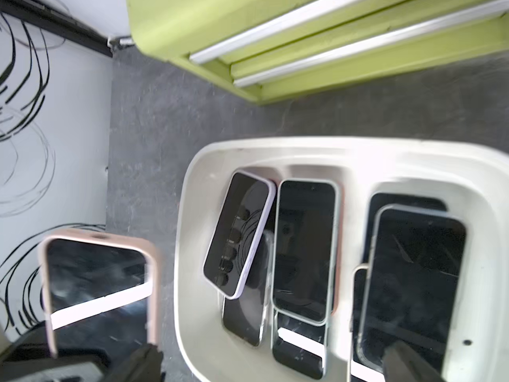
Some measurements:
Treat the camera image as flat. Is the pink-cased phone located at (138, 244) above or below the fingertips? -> The pink-cased phone located at (138, 244) appears above the fingertips in the camera image.
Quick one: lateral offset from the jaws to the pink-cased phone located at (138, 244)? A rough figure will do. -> Around 10 centimetres to the left.
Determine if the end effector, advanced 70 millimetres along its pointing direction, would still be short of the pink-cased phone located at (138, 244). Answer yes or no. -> Yes.
